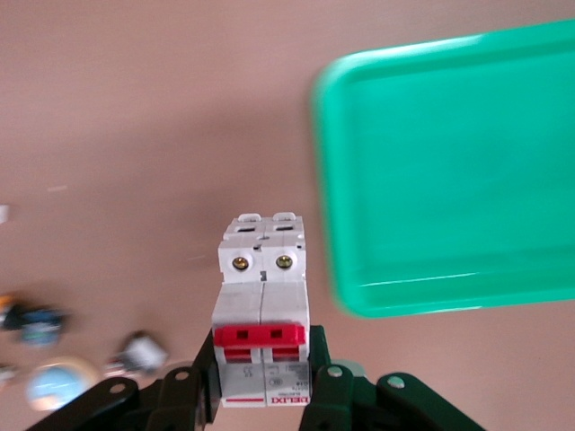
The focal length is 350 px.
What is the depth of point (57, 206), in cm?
36.2
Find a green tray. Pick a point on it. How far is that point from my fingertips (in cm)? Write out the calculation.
Where the fingertips would meet: pixel (266, 343), depth ≈ 16.4 cm
Green tray: pixel (449, 179), depth ≈ 34.1 cm
Ahead = object depth - fingertip depth = 34.1 - 16.4 = 17.7 cm
Right of the fingertips ≈ 16.9 cm
Down from the fingertips ≈ -9.7 cm
Total distance = √(ahead² + right² + down²) = √(17.7² + 16.9² + (-9.7)²) = 26.3 cm
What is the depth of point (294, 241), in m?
0.151
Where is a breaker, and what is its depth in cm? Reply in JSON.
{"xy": [263, 305], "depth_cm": 13.4}
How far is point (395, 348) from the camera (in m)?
0.422
